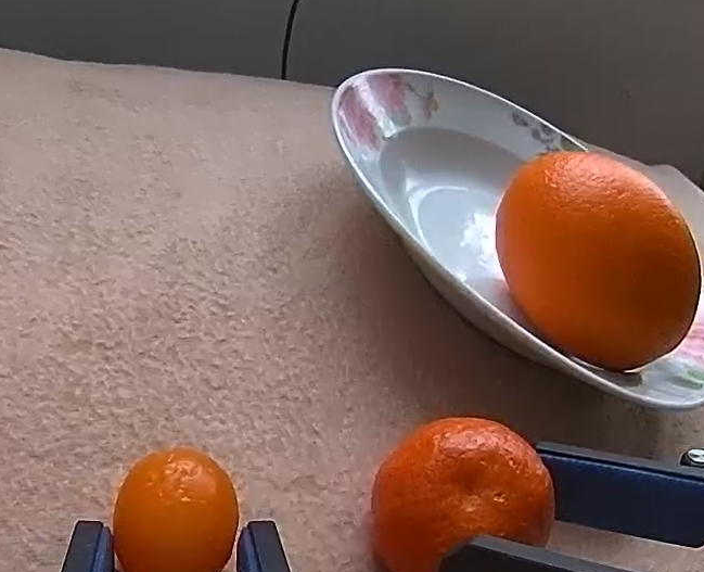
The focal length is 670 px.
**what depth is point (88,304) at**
6.3 inches

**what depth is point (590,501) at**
6.0 inches

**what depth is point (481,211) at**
10.9 inches

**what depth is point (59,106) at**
8.8 inches

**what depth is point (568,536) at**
6.7 inches

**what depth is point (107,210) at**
7.5 inches

